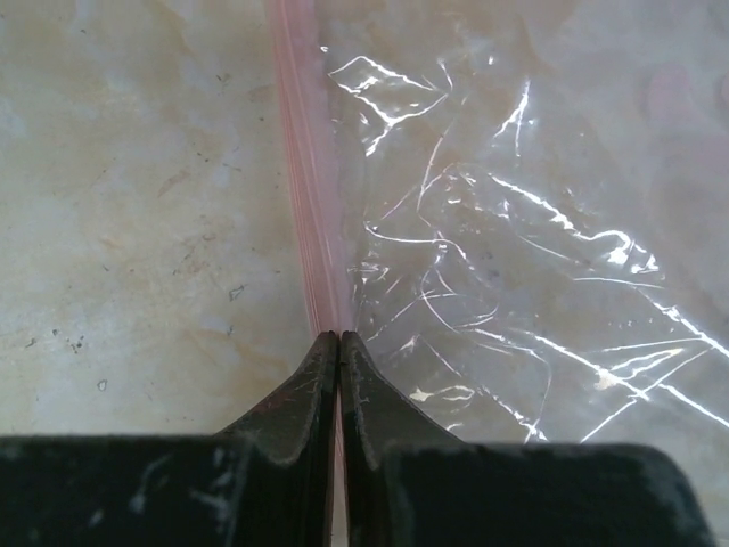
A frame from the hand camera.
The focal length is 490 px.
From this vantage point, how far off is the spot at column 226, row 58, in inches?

around 6.2 in

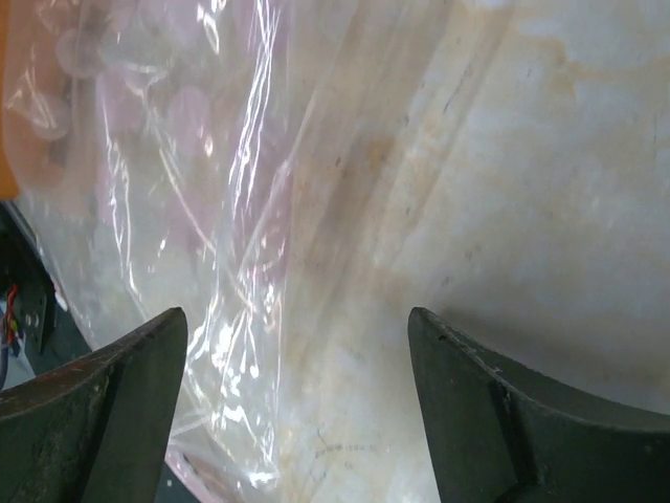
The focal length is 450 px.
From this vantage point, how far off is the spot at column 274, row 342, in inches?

around 8.0 in

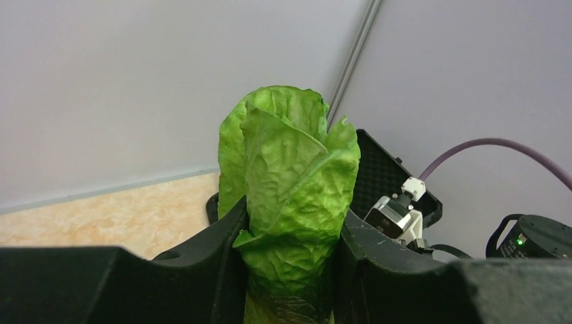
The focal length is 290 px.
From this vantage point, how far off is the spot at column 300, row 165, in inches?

around 3.7 in

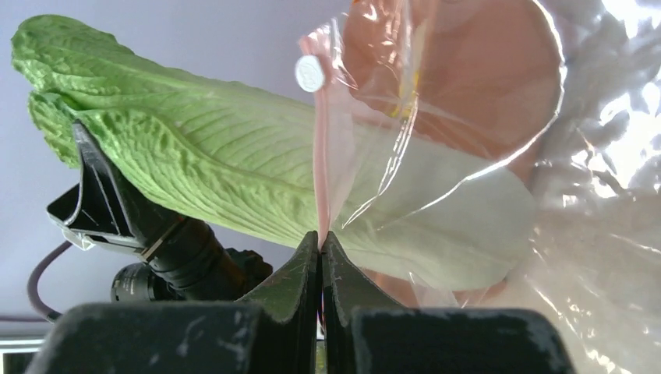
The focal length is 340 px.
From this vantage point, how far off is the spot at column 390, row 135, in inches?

around 7.7 in

